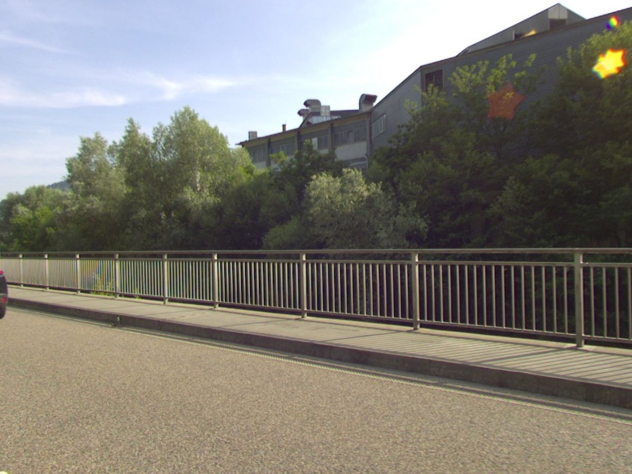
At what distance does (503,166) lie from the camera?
31.1 meters

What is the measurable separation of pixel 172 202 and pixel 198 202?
892 cm

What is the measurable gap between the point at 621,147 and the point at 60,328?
24302mm

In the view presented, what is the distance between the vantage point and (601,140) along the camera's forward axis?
27406 millimetres

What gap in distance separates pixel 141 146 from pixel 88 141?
34.7 ft

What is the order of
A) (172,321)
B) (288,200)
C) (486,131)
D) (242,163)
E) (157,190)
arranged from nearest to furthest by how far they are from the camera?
1. (172,321)
2. (486,131)
3. (288,200)
4. (157,190)
5. (242,163)

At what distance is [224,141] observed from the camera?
43.3 metres

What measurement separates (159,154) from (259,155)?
984 inches

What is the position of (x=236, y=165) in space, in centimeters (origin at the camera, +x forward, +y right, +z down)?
(4562, -693, -602)

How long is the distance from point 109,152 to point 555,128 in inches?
1590

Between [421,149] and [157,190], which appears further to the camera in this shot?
[157,190]

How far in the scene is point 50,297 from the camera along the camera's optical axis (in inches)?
590

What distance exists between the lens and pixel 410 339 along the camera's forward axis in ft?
106

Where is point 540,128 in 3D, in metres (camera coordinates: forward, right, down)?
(29.53, 12.26, -5.79)

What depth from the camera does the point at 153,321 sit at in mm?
9861

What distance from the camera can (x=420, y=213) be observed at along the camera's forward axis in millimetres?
28170

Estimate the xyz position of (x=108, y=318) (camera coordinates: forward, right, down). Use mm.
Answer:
(10821, -4309, 1648)

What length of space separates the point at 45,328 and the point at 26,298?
0.69 meters

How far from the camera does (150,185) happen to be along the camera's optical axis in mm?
43284

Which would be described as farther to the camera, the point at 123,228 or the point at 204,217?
the point at 123,228

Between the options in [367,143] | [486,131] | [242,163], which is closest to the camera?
[486,131]

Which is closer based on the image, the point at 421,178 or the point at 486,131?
the point at 421,178

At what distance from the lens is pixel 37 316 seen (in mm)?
12276
